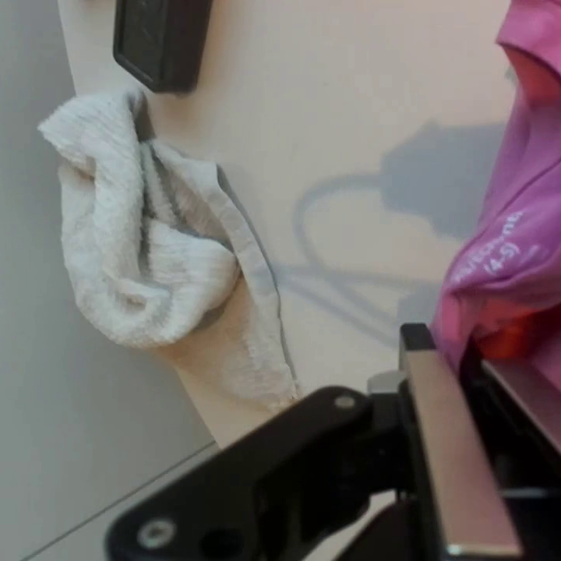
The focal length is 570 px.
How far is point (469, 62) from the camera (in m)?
0.239
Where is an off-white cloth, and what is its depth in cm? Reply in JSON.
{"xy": [171, 279], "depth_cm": 37.9}
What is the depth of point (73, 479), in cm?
75.4
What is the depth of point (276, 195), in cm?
34.4
